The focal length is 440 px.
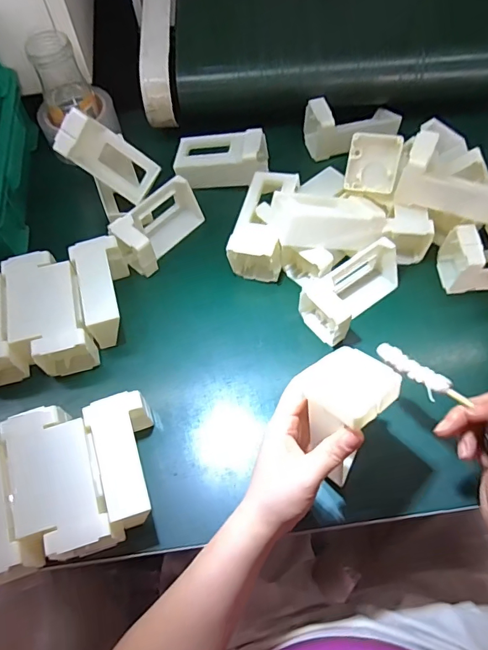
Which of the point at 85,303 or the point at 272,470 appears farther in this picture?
the point at 85,303

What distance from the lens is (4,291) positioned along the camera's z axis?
461 millimetres

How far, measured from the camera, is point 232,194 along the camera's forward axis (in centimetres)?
54.9

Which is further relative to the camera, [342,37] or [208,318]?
[342,37]

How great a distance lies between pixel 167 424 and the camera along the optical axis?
0.431 metres

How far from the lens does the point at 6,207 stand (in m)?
0.513

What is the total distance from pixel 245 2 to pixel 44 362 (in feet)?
1.676

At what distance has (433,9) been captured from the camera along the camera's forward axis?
1.944ft

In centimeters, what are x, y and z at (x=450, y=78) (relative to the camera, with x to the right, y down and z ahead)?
(24.0, -28.4, 56.2)

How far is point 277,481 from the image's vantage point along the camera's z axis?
330mm

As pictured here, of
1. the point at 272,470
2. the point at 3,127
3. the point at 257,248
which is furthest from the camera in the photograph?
the point at 3,127

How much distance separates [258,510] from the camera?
0.327 metres

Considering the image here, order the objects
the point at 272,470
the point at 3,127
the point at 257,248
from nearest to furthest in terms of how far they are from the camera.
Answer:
the point at 272,470 → the point at 257,248 → the point at 3,127

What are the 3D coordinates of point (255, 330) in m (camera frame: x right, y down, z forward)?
(0.012, 0.008, 0.484)

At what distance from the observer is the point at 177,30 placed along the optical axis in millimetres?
579

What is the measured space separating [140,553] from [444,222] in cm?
46.5

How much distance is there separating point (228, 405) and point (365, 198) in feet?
0.862

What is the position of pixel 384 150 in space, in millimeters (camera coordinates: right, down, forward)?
(142, -174, 479)

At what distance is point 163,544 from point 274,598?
0.168 metres

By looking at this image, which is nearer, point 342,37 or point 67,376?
point 67,376

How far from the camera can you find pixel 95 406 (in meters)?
0.391

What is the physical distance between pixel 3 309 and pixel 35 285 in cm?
4.0

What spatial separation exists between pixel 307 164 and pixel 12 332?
413 millimetres
